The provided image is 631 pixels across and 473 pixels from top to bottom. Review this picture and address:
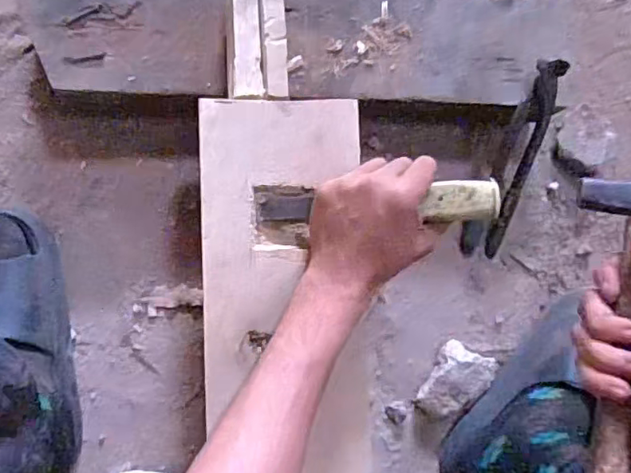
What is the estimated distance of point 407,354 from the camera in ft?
2.04

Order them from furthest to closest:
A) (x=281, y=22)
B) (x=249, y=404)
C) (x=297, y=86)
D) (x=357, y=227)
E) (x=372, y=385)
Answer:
(x=372, y=385) → (x=297, y=86) → (x=281, y=22) → (x=357, y=227) → (x=249, y=404)

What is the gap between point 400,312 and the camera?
24.38 inches

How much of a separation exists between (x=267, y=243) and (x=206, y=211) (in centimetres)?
5.7

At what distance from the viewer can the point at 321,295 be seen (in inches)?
16.42

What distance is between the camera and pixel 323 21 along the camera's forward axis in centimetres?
53.4

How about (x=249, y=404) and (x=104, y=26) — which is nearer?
(x=249, y=404)

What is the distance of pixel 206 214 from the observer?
0.46 meters

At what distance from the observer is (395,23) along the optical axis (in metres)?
0.55

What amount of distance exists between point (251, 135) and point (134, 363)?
0.27 m

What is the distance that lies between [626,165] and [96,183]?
596 mm

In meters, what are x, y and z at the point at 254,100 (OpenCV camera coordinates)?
(-0.050, -0.113, 0.460)

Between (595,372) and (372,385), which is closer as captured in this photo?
(595,372)

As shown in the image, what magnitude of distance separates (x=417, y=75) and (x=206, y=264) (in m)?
0.28

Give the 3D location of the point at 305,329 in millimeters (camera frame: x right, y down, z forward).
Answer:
(-8, 64, 399)

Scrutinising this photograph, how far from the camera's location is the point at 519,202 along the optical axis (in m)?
0.63

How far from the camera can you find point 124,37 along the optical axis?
0.49m

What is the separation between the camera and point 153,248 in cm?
57.9

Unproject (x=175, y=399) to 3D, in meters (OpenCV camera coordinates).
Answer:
(-0.142, 0.163, 0.573)

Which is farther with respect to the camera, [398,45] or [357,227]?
[398,45]

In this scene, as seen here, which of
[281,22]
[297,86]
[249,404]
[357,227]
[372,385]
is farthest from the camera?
[372,385]

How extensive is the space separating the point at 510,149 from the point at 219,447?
1.384 feet

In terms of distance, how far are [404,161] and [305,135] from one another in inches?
3.26
